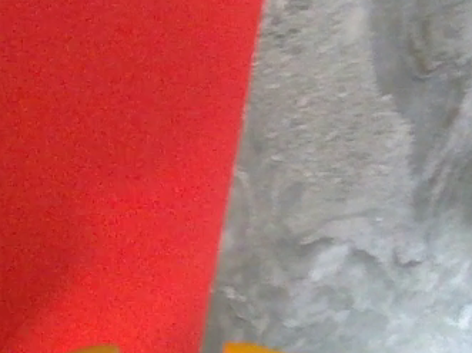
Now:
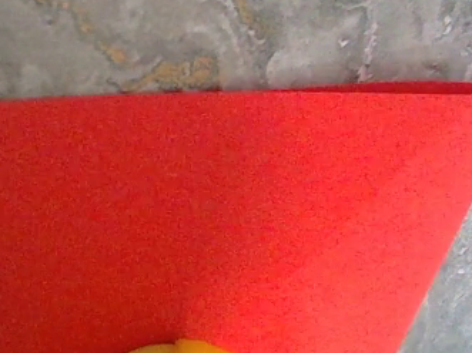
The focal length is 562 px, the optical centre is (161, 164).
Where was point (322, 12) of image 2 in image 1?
out of view
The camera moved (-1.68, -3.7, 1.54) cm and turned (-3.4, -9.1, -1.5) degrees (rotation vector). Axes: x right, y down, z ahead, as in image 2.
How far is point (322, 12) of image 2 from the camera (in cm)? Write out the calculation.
In image 1: out of view, so can't triangulate
Depth: about 7.5 cm
